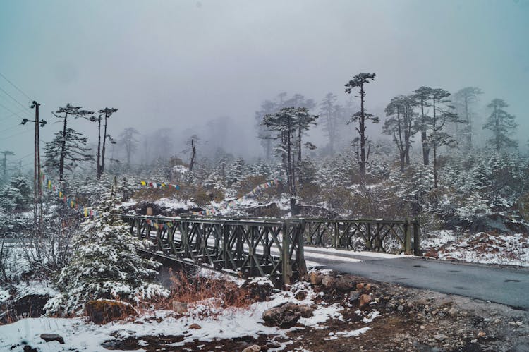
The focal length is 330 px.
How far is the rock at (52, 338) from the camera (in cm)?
535.5
